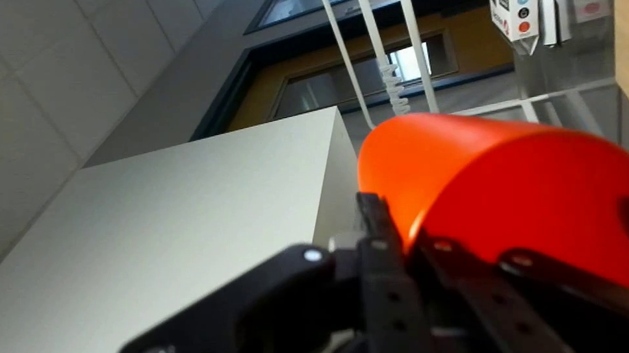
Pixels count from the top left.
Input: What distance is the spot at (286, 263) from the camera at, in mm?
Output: The camera is 117 mm from the spot at (286, 263).
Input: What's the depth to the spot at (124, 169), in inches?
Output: Depth: 50.4 in.
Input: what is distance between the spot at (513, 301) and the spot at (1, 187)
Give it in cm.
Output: Estimated: 167.5 cm.
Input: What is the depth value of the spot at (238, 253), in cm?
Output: Close to 85.4 cm.
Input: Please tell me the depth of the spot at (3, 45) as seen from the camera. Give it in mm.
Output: It's 1545 mm away.
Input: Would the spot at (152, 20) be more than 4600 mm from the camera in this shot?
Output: nope
